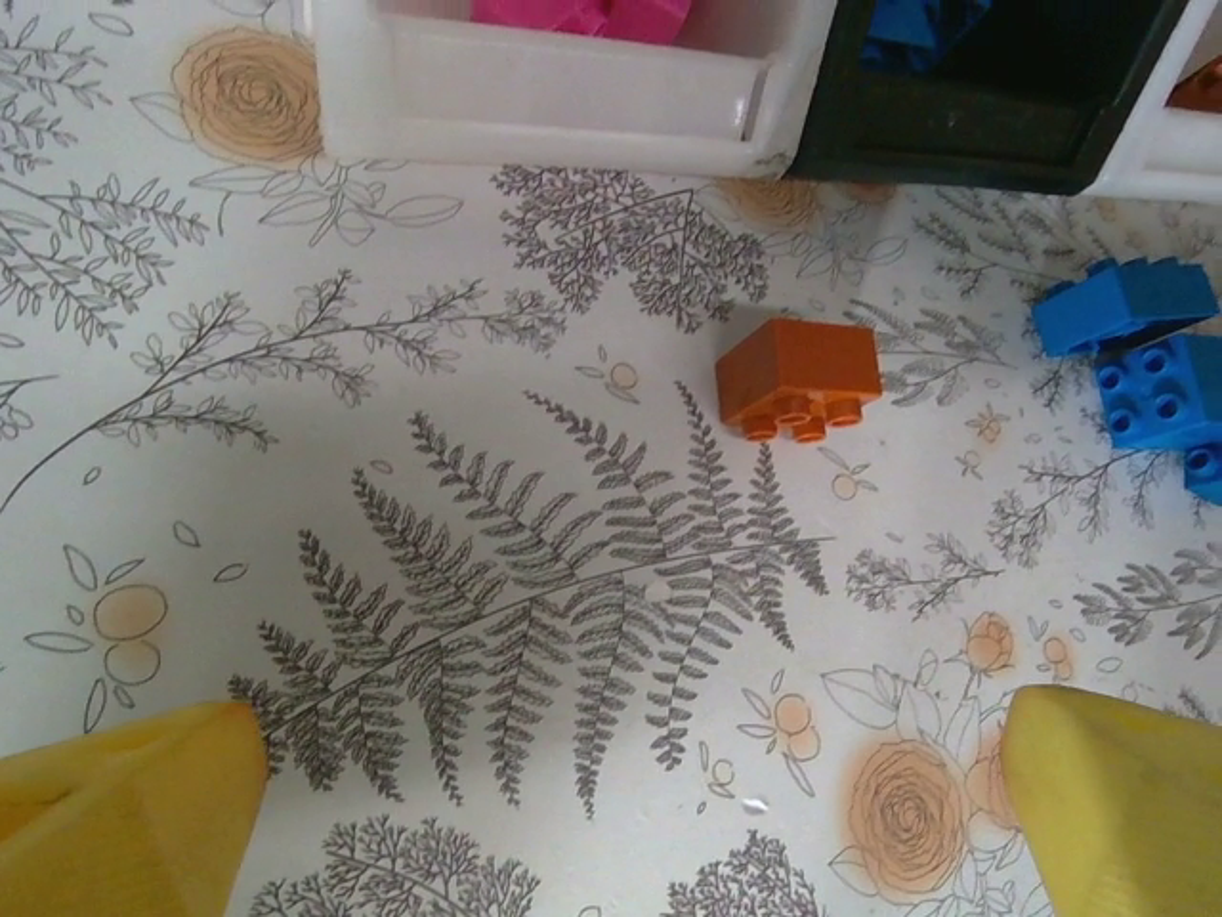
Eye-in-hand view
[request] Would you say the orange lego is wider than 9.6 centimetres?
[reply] No.
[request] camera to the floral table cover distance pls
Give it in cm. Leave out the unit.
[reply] 17.4
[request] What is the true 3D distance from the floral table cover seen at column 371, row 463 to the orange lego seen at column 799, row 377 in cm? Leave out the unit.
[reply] 10.5
